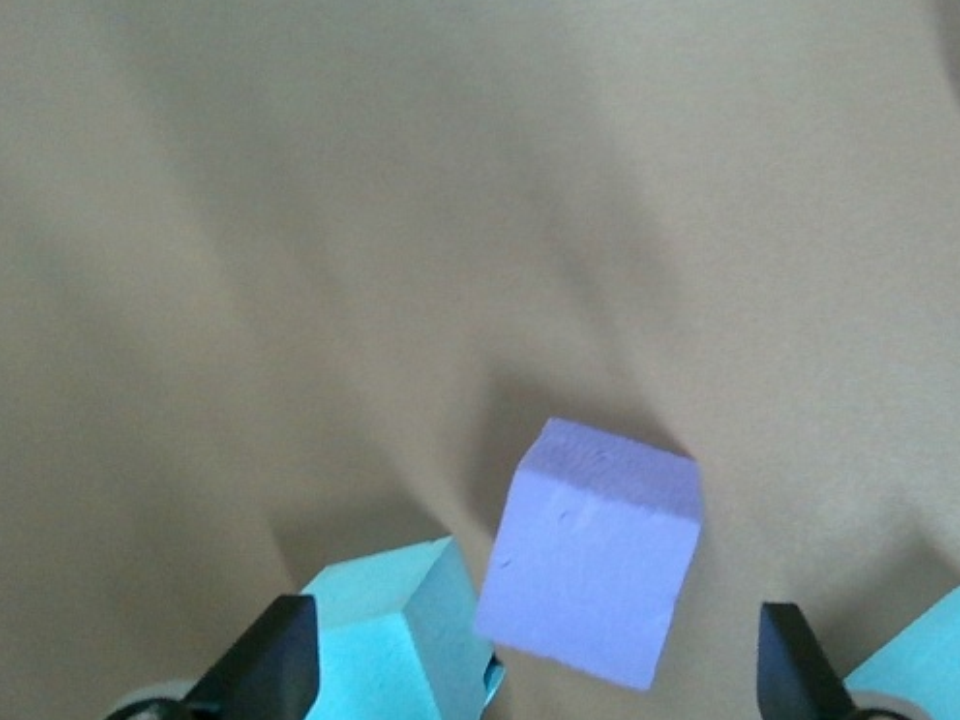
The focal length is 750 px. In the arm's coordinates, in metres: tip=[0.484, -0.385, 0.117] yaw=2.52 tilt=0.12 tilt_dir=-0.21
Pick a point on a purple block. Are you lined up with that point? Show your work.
Purple block: pixel (591, 552)
Going straight down, the gripper lands at: (576, 532)
Gap right in the image ≈ 0.005 m
Gap up in the image ≈ -0.007 m
Image right, in the arm's axes = (cos(yaw), sin(yaw)) = (cos(2.52), sin(2.52)) = (-0.813, 0.582)
Image up, in the arm's axes = (-sin(yaw), cos(yaw)) = (-0.582, -0.813)
Move = gap right × image right + gap up × image up = 0.005 × (-0.813, 0.582) + (-0.007) × (-0.582, -0.813) = (0.000, 0.009) m
Target = tip + move = (0.484, -0.385) + (0.000, 0.009) = (0.484, -0.376) m
Length of the move = √(0.000² + 0.009²) = 0.009 m
Lined up (within 0.02 m)? 0.009 < 0.02, so yes
